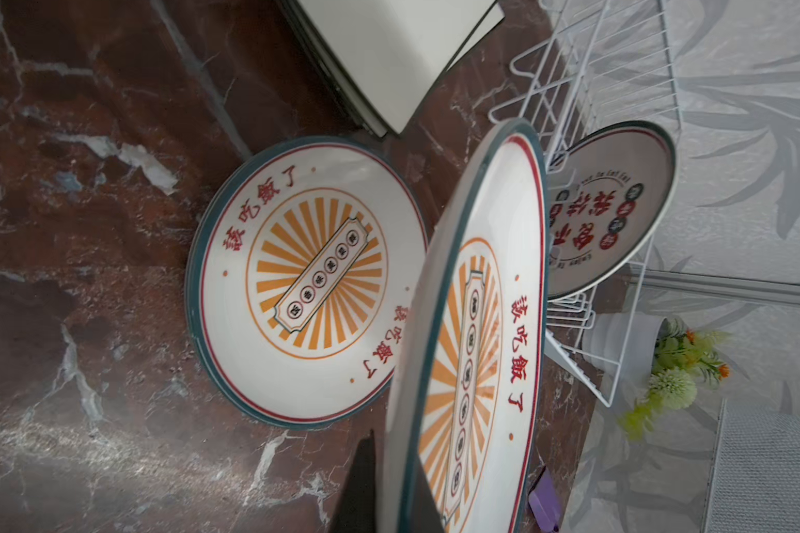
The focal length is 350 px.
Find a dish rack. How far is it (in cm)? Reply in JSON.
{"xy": [598, 73], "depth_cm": 55.4}
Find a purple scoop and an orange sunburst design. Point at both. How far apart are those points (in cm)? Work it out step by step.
Purple scoop: pixel (543, 499), depth ≈ 59.3 cm
Orange sunburst design: pixel (305, 228), depth ≈ 26.0 cm
Offset in the image plane ≈ 51.9 cm
Depth offset = 59.3 - 26.0 = 33.3 cm
Distance = √(offset in the image plane² + depth offset²) = √(51.9² + 33.3²) = 61.7 cm
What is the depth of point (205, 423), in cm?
23.7
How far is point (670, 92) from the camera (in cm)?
53.3
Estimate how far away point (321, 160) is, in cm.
25.0
